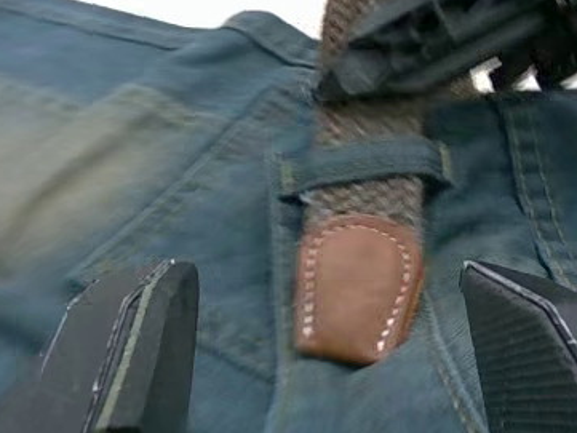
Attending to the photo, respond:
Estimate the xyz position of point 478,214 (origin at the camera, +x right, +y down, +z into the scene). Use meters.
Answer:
(0.057, 0.000, 0.187)

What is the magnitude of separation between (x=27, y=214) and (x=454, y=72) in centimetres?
13.8

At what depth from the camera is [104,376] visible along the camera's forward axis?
62 mm

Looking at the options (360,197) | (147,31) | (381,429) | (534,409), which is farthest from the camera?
(147,31)

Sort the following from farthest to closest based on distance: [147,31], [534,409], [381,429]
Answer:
[147,31], [381,429], [534,409]

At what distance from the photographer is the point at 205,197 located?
204 mm

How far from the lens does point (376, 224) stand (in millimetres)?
168

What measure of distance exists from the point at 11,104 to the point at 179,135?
0.275ft

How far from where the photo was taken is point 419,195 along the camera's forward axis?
0.177 metres

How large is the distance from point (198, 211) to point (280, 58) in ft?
0.334

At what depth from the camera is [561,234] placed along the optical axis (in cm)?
18.2

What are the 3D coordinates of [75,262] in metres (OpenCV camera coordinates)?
(-0.063, 0.014, 0.183)

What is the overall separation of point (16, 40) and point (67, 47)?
30 millimetres

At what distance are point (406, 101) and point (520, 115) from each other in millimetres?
41

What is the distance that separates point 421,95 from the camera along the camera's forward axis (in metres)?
0.196

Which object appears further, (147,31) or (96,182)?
(147,31)

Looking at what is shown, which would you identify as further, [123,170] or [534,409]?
[123,170]

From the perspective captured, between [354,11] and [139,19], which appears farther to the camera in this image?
[139,19]

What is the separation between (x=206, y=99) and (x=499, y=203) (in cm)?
12.1

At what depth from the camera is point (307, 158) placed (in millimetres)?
190

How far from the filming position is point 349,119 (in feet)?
0.642

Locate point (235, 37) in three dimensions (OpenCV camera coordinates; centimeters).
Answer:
(-2.4, -7.8, 27.8)

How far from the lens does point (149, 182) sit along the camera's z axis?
0.211m
